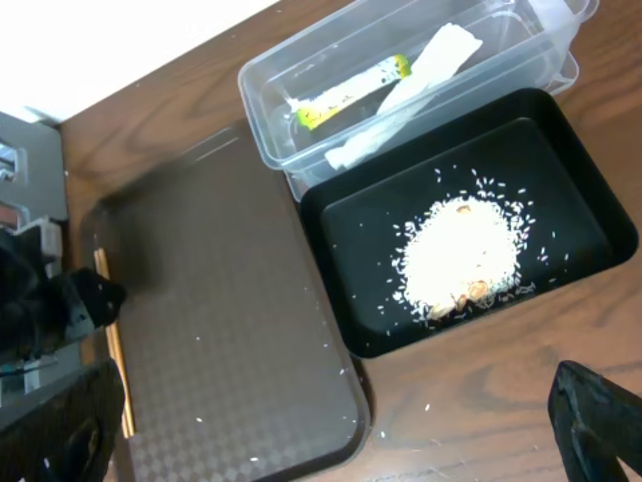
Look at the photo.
1. depth of pixel 138,40
59.0 cm
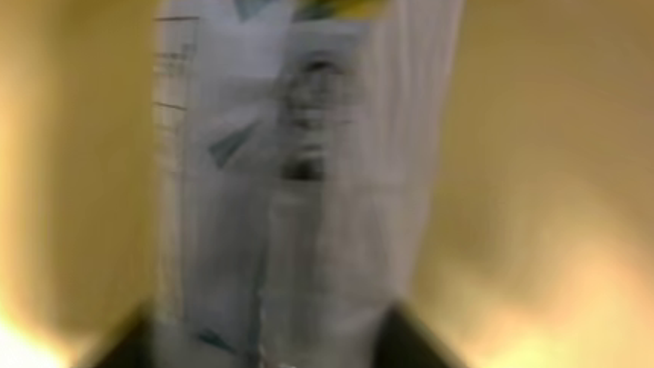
2. depth of pixel 613,53
10.6 cm
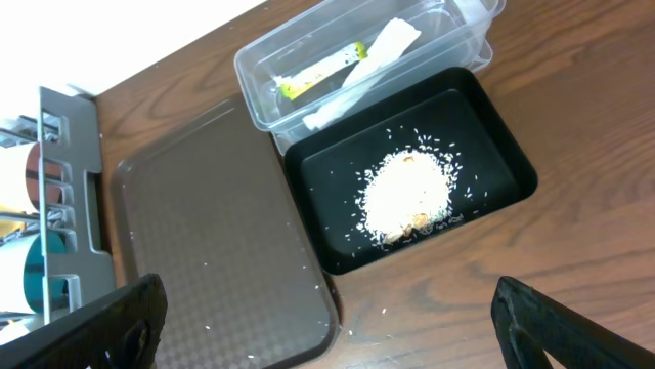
3. depth of pixel 384,40
47.2 cm
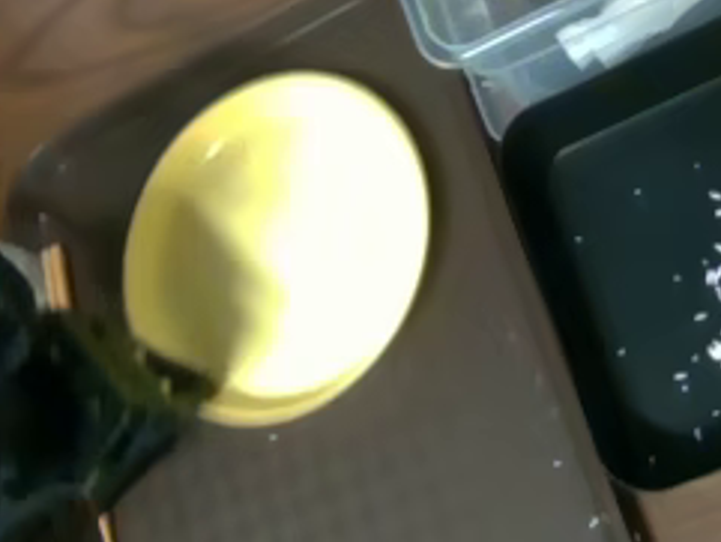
4. depth of pixel 67,64
66.6 cm
